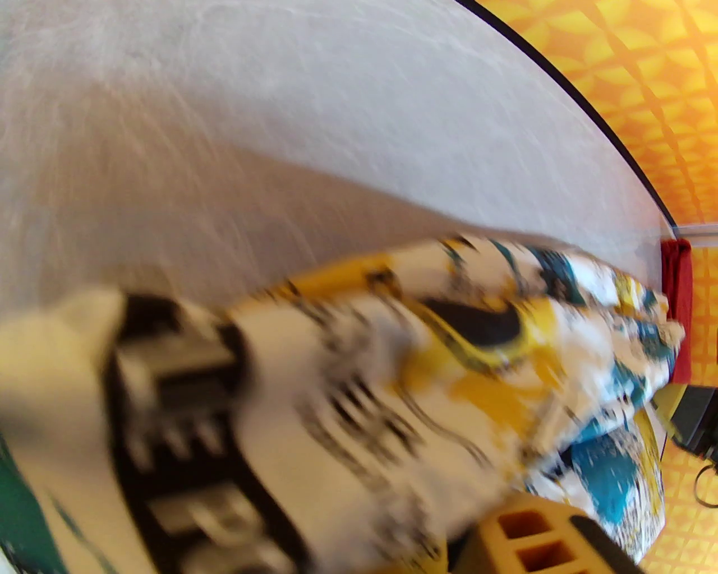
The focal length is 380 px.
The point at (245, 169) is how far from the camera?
10.6 centimetres
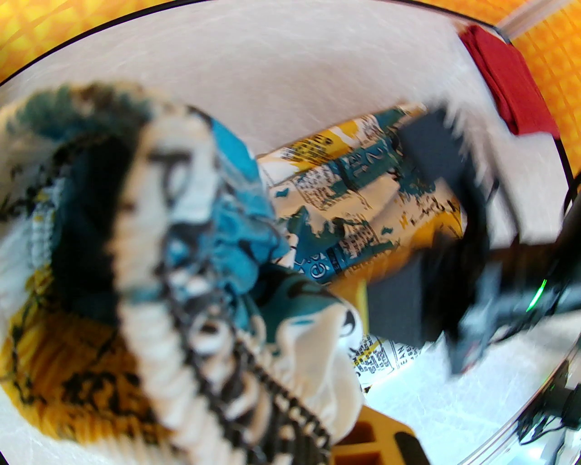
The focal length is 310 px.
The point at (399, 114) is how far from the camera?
31.0 centimetres
